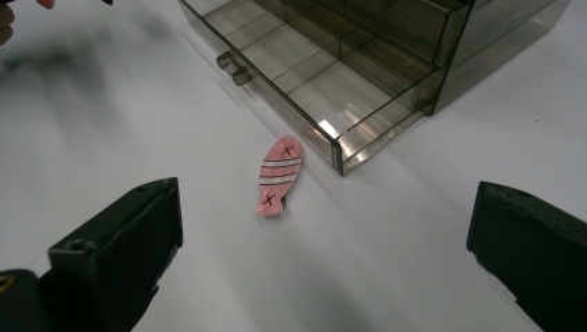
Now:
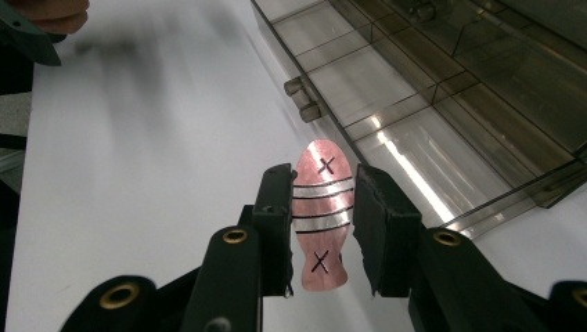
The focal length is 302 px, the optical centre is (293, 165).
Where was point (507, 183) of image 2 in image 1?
[403, 104]
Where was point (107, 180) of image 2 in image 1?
[62, 170]
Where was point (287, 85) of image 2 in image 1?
[218, 60]
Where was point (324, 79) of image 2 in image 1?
[252, 55]
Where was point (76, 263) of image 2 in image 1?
[44, 243]
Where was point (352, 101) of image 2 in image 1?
[277, 68]
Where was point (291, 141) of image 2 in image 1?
[230, 107]
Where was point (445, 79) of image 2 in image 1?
[344, 35]
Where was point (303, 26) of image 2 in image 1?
[228, 18]
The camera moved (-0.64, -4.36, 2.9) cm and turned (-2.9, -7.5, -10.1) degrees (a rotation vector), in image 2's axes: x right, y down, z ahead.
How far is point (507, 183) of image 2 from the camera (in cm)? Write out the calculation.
In image 1: (403, 104)
Lens distortion: small
Corrected for the turn = (403, 104) rotated by (2.9, 7.5, 10.1) degrees = (463, 109)
Disparity in y = 109 − 183 = -74 px
Pixels from centre = 109 − 165 = -56 px
Depth = (focal length × move down − pixels from centre × move ahead) / disparity = (302 × (-4.36) − (-56) × 2.9) / (-74) = (-1316.72 − (-162.4)) / (-74) = -1154.32 / (-74) = 15.6 cm
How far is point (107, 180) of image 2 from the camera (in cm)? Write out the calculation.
In image 1: (62, 170)
Lens distortion: small
Corrected for the turn = (62, 170) rotated by (2.9, 7.5, 10.1) degrees = (122, 121)
Disparity in y = 121 − 180 = -59 px
Pixels from centre = 121 − 165 = -44 px
Depth = (focal length × move down − pixels from centre × move ahead) / disparity = (302 × (-4.36) − (-44) × 2.9) / (-59) = (-1316.72 − (-127.6)) / (-59) = -1189.12 / (-59) = 20.2 cm
